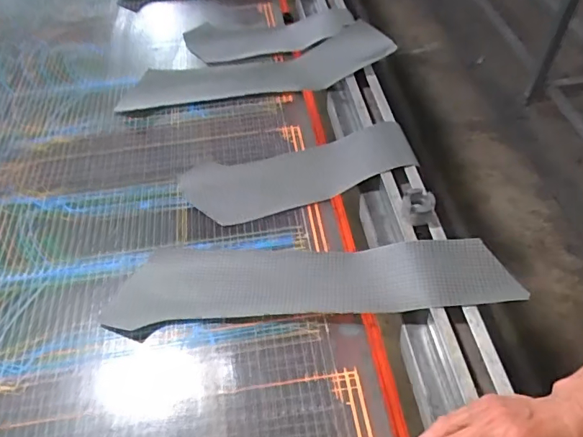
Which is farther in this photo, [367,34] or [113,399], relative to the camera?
[367,34]

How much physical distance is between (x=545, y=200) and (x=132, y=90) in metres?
1.33

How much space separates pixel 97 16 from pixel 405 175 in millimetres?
755

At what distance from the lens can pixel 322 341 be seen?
51.3 cm

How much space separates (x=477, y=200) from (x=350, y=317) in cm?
118.2

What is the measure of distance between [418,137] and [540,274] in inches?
25.11

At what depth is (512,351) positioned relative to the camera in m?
1.26

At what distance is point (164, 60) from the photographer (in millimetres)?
895

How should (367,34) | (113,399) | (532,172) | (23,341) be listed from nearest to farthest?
(113,399) → (23,341) → (367,34) → (532,172)

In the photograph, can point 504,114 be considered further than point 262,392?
Yes

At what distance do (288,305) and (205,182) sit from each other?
225 millimetres

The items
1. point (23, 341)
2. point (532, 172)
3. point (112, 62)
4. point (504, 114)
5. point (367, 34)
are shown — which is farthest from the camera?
point (504, 114)

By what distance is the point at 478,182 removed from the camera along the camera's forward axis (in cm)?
158.3

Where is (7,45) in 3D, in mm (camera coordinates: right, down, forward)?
(-579, -353, 942)

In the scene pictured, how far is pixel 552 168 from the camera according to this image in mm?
1587

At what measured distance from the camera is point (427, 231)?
0.58 m

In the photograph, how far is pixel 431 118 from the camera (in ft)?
5.82

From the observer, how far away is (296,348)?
0.51 metres

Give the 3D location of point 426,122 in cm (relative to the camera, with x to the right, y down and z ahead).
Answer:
(51.5, -36.7, 176.2)

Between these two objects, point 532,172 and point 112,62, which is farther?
point 532,172

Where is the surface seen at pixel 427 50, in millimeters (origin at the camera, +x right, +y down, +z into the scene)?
(612, -758, 2081)

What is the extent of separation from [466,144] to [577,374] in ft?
4.62

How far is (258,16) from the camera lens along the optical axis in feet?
3.34
